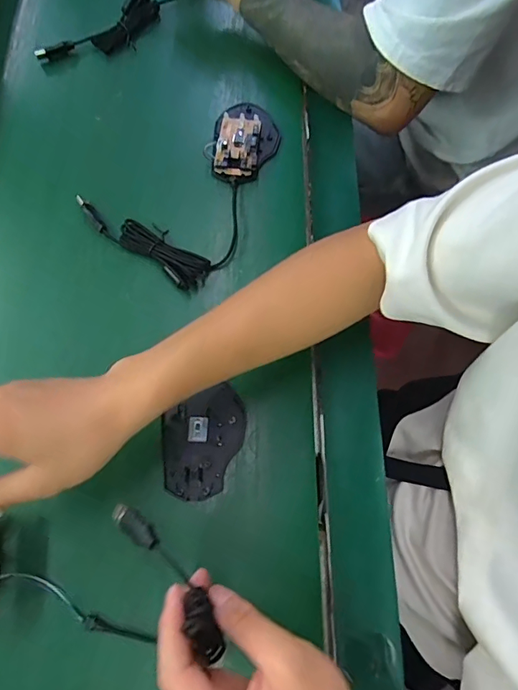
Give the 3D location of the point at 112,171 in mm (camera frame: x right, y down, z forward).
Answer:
(-173, -205, 537)

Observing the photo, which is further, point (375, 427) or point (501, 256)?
point (375, 427)

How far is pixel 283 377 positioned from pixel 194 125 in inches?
13.71

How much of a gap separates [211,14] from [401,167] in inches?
14.17

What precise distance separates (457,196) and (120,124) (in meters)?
0.425

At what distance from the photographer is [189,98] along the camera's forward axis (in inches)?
22.42

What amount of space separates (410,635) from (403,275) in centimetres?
38.4

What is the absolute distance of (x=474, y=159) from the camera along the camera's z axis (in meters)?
0.661

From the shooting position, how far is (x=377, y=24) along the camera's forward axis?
0.471 m

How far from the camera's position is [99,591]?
14.40 inches

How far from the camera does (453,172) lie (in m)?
0.700

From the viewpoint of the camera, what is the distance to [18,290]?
468 millimetres

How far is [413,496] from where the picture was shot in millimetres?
483

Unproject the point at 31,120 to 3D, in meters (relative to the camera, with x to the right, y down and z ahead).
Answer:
(-0.273, -0.271, 0.548)

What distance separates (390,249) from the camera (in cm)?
32.2

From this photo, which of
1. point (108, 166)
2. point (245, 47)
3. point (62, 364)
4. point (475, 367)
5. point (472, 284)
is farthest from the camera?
point (245, 47)

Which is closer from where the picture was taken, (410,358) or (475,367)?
(475,367)

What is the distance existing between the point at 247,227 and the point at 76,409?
0.905 feet

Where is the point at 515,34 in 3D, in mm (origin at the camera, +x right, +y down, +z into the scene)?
(301, -365, 534)

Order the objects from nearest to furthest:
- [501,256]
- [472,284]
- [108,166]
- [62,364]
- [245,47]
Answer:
[501,256] → [472,284] → [62,364] → [108,166] → [245,47]

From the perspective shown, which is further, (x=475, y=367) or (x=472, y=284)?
(x=475, y=367)

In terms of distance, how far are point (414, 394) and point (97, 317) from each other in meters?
0.402

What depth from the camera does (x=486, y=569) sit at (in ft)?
1.197
